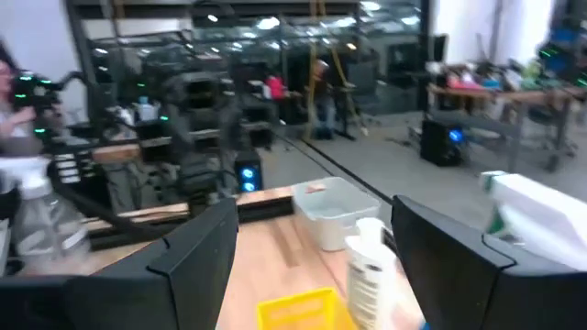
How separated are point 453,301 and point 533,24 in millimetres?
4655

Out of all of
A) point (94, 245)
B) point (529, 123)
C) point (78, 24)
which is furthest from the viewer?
point (529, 123)

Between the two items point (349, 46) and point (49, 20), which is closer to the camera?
point (49, 20)

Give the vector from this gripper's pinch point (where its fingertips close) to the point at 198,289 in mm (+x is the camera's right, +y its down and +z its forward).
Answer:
(-33, 12, -37)

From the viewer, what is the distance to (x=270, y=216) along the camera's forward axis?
2.458 feet

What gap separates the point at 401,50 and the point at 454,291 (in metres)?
5.361

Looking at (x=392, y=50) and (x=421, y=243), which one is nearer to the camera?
(x=421, y=243)

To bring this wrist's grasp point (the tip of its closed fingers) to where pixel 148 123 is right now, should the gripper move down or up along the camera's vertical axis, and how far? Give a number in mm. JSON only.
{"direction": "up", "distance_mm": 70}

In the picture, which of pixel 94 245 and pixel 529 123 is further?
pixel 529 123

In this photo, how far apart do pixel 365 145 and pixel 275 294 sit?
410.5 centimetres

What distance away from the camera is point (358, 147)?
4387 mm

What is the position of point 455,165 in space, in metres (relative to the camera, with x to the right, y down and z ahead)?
(1.861, 0.039, 3.386)

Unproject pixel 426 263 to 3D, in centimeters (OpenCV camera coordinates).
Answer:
(3.8, 2.9, 8.4)

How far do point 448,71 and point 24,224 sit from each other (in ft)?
13.459

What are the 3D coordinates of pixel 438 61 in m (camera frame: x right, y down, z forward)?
(1.965, -1.341, 3.973)

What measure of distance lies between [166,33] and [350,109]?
295.4cm

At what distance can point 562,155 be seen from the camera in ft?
10.012

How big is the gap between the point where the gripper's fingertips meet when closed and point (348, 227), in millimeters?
503

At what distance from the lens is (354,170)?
3435 millimetres

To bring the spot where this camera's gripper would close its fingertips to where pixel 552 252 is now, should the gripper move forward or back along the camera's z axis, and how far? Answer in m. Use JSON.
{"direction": "forward", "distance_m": 0.063}

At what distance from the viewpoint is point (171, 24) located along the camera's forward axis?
4188mm

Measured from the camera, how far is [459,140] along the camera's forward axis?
10.832 ft

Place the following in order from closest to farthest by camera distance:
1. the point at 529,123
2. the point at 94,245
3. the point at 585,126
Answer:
the point at 94,245
the point at 529,123
the point at 585,126

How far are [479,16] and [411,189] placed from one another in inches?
100.49

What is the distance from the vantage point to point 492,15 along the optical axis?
3.629m

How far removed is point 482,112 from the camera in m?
3.520

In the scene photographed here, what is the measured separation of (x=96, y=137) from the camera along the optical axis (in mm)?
1703
